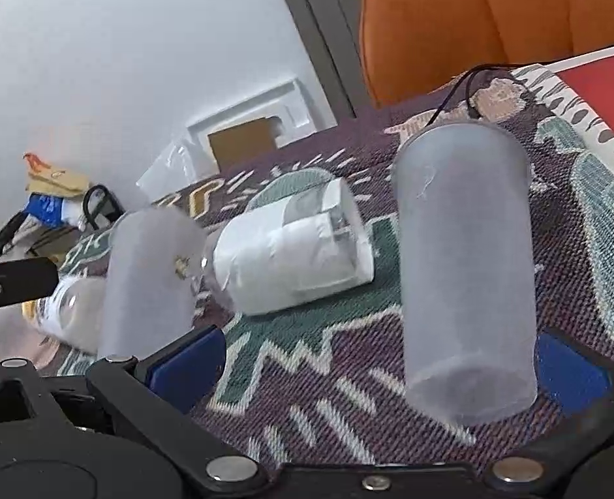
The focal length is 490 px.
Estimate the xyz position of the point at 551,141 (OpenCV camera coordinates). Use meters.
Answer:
(0.182, -0.080, 0.326)

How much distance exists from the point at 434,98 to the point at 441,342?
0.400 m

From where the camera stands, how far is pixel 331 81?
166.4 cm

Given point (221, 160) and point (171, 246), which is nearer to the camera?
point (171, 246)

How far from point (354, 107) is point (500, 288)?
1.613 meters

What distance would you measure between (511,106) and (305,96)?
1.364 m

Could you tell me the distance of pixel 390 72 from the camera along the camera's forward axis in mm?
676

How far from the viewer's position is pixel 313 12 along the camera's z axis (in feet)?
5.011

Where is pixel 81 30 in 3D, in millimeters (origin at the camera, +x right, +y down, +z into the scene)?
(-882, -796, 1579)

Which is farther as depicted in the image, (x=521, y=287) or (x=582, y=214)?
(x=582, y=214)

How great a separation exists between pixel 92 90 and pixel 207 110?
0.488m

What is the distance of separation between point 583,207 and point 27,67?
6.666 ft

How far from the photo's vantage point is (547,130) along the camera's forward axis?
1.103ft

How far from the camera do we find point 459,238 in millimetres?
213

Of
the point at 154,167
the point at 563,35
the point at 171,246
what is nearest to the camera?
the point at 171,246

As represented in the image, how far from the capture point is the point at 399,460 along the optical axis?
20.6cm

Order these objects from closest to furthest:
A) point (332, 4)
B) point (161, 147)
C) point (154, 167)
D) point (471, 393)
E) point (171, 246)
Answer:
point (471, 393) → point (171, 246) → point (332, 4) → point (154, 167) → point (161, 147)

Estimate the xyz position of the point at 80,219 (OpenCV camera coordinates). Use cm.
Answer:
(-89.0, -10.3, 176.3)

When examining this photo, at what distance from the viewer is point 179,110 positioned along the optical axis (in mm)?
1758

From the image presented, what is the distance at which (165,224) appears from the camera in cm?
35.7

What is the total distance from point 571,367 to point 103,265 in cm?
52.5

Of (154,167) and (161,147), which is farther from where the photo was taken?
(161,147)

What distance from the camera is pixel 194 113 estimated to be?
69.36 inches
